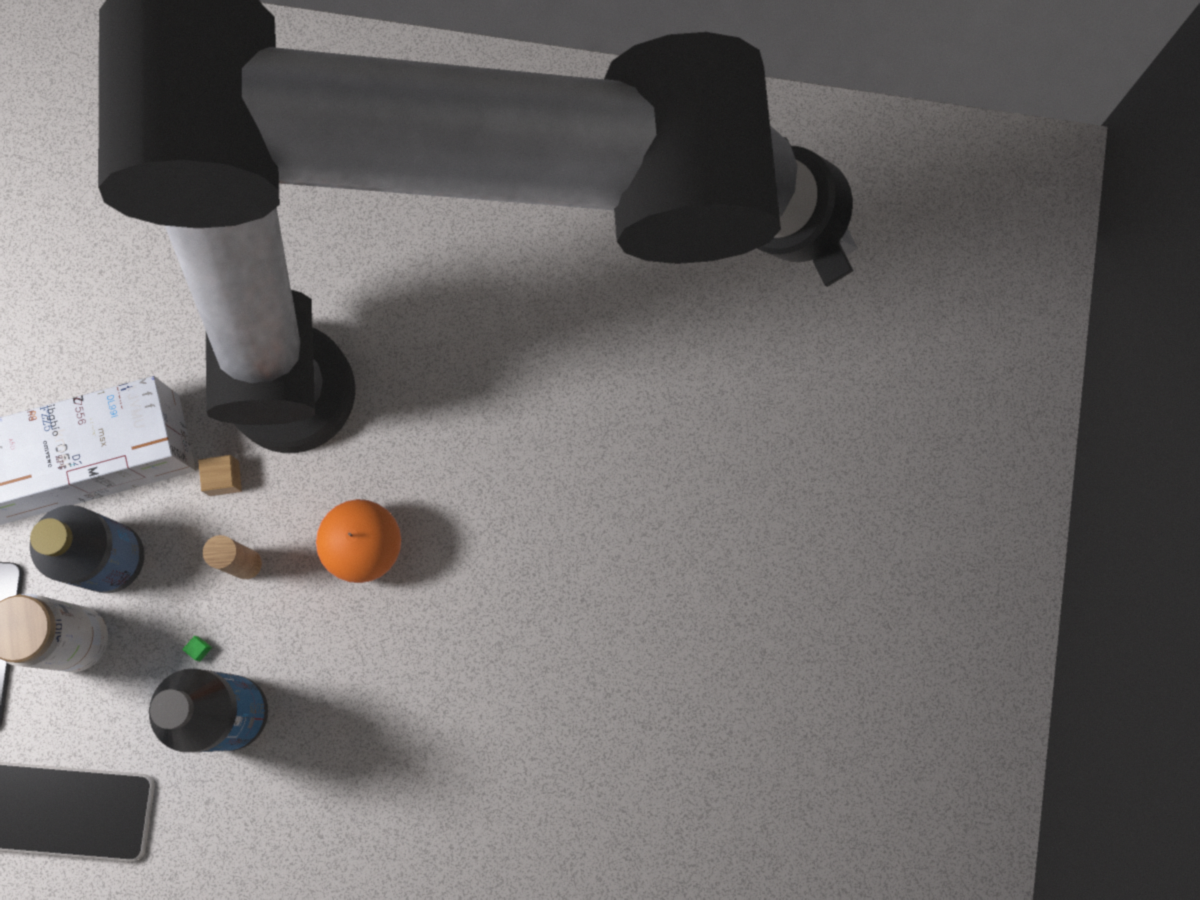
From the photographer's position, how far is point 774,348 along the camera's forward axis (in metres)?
1.301

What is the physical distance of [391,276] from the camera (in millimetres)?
1319

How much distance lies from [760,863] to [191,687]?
1.676 ft

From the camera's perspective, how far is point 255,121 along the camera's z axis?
69.5cm

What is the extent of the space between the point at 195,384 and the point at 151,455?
0.365 feet

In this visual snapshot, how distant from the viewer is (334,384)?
126.2cm

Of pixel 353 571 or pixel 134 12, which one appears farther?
pixel 353 571

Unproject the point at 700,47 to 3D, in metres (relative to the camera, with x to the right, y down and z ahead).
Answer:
(0.054, -0.215, 0.733)

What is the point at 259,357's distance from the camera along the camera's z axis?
1058 mm

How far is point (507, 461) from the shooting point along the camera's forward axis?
1.281 m

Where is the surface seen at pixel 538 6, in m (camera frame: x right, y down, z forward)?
(-0.102, -0.733, 2.267)

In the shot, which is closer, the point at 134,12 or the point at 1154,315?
the point at 134,12

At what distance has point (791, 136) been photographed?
1.344 m

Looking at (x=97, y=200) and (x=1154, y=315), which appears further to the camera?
(x=97, y=200)

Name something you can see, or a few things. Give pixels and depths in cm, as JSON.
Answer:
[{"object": "cylinder", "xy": [232, 557], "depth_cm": 117.6}, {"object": "cube", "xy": [197, 648], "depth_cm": 123.2}]

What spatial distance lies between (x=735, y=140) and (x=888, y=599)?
63.4 centimetres

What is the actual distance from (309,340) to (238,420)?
0.095 meters

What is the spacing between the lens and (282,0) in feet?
7.457
